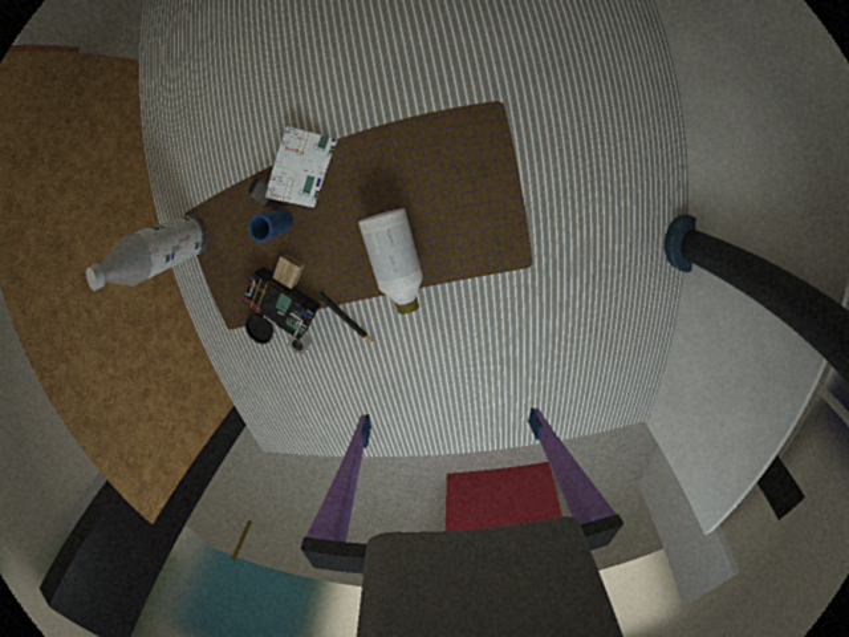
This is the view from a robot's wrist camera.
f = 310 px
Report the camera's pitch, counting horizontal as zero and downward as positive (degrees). About 64°.
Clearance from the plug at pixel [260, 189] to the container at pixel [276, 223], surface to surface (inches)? About 0.6 in.
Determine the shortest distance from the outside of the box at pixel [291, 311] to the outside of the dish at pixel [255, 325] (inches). About 0.9 in.
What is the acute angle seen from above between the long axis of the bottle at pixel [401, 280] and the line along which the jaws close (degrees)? About 77°.
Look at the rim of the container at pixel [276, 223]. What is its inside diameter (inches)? About 1.1 in.
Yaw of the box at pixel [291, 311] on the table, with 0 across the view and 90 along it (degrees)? About 34°.
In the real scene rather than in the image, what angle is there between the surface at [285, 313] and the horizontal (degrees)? About 0°.
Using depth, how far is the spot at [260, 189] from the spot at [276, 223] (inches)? About 2.8 in.
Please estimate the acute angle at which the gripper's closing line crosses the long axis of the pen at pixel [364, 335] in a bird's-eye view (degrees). About 47°.
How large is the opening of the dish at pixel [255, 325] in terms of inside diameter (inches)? About 1.9 in.
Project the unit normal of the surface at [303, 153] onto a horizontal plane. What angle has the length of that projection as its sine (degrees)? About 31°.
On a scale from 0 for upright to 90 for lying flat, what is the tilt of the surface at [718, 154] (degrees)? About 0°.
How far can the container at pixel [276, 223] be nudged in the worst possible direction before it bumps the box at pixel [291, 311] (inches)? About 2.5 in.
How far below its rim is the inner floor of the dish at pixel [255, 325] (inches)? About 0.3 in.
